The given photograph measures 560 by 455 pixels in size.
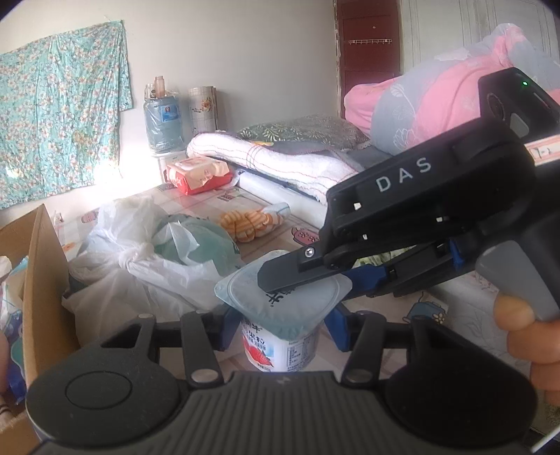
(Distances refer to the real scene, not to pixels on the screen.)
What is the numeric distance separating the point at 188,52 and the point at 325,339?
84.12 inches

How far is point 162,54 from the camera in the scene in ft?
4.634

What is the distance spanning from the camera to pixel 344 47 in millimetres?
2311

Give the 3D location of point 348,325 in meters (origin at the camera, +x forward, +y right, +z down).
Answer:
(0.103, 0.027, 0.036)

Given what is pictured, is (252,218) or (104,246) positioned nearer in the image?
(104,246)

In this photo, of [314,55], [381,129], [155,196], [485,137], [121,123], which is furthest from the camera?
[314,55]

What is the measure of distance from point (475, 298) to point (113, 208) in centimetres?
41.3

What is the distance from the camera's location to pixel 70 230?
46.2 centimetres

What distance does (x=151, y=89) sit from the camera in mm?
1392

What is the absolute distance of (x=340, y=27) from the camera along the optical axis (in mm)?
2201

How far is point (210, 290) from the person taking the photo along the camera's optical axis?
20.4cm

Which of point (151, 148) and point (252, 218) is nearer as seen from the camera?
point (252, 218)

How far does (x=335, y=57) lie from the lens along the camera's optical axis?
2.438 metres

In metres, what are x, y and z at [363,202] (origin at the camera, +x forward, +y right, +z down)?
(0.084, 0.027, -0.012)

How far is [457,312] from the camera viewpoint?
25.5 centimetres

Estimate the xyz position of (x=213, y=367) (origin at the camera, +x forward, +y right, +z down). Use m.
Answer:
(0.065, -0.019, 0.036)

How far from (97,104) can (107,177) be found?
550mm

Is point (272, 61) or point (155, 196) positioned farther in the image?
point (272, 61)

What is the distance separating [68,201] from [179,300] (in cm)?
189.9

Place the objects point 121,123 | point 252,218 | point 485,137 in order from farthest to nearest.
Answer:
point 121,123, point 252,218, point 485,137

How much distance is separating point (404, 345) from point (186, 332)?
0.080 m

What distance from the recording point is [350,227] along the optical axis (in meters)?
0.087

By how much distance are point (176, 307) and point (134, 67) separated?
6.437 ft
